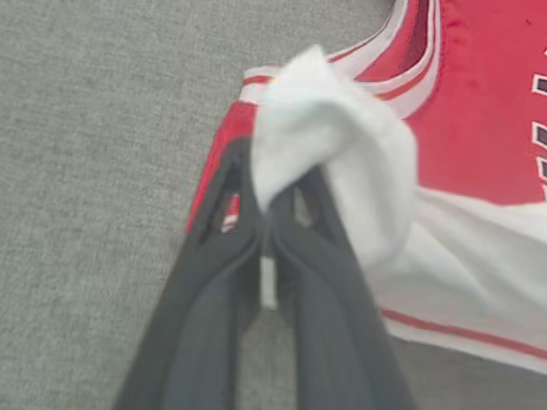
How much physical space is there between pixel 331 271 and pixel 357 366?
1.3cm

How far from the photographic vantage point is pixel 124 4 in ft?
0.794

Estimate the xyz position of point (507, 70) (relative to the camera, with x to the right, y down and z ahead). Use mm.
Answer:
(118, -68, 284)

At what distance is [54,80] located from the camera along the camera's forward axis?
21.7 centimetres

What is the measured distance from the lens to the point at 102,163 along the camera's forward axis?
0.680ft

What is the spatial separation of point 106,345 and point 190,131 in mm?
81

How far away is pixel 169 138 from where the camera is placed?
0.218 m

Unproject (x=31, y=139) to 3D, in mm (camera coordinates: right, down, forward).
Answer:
(-85, -23, 205)

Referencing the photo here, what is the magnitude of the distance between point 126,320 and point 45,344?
0.024 m

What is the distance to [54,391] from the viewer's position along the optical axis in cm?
17.9

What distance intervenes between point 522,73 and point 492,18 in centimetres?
3.7

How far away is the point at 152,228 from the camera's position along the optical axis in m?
0.203

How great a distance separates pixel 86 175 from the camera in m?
0.204

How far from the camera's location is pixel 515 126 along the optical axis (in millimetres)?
267

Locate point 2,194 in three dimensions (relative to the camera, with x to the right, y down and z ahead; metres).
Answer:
(-0.089, -0.004, 0.195)

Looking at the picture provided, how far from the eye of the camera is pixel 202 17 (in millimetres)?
249

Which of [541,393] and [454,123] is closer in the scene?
[541,393]

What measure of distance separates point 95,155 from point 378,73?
121 mm

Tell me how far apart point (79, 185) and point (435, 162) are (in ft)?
0.448
